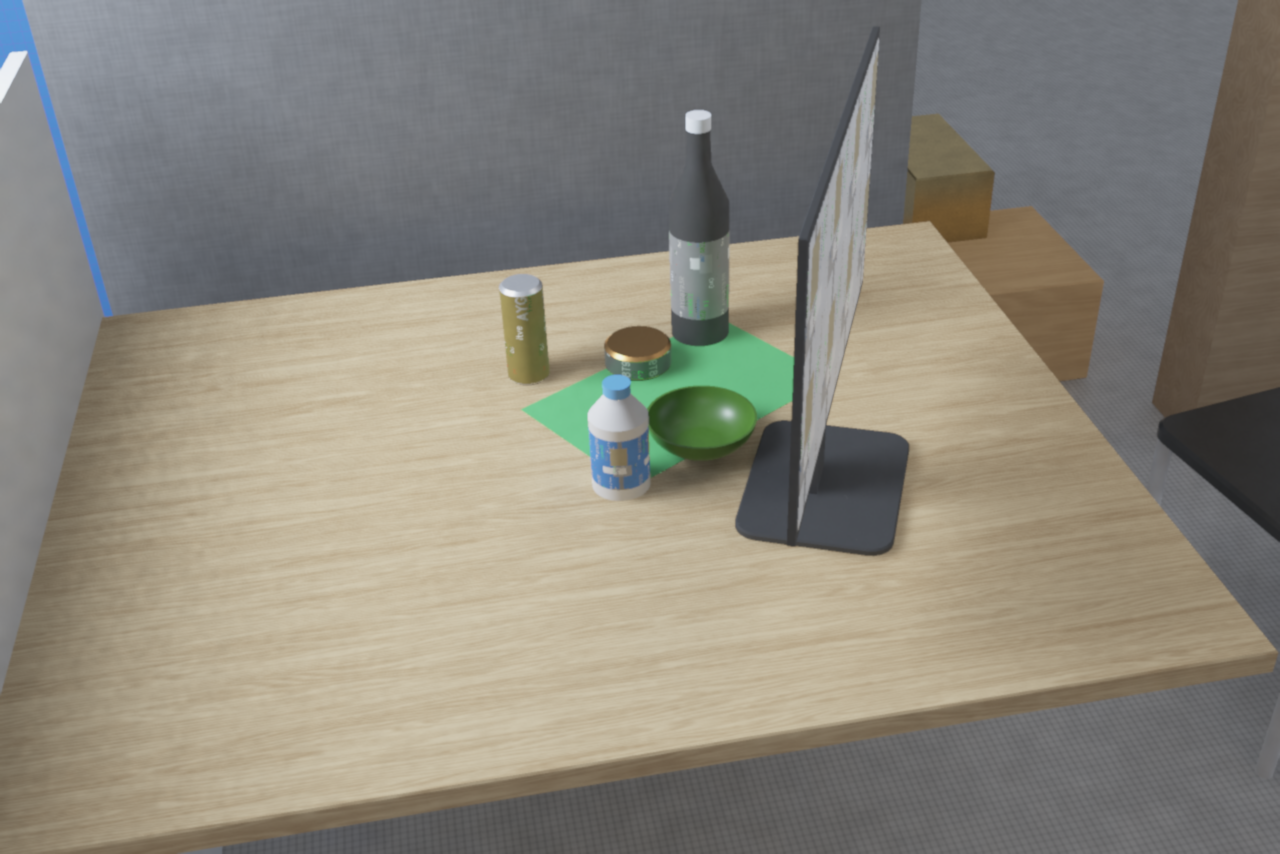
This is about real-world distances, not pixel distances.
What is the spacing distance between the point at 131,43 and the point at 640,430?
36.42 inches

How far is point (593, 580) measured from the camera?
4.690ft

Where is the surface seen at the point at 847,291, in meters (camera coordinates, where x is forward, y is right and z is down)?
(1.483, 0.222, -0.145)

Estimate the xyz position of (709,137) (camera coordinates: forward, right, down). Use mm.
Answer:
(1669, 84, -349)

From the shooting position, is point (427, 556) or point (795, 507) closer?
point (795, 507)

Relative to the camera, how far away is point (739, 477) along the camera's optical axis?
1.566 meters

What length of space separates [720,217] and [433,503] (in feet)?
1.646

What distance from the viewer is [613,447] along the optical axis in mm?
1495

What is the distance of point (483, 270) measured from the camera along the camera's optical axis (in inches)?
84.10

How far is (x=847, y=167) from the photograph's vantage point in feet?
4.356

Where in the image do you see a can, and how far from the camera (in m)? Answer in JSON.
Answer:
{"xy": [524, 329], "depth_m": 1.686}

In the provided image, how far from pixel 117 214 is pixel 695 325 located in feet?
2.818

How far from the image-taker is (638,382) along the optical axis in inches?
68.25

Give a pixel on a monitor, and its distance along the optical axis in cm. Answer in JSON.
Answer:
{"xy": [824, 317], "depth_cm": 128.3}

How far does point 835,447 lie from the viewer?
1.591m

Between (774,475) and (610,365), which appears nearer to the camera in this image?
(774,475)

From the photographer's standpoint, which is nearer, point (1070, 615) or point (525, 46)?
point (1070, 615)

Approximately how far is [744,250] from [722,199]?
12.50 inches

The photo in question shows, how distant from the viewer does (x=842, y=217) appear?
1.337 metres
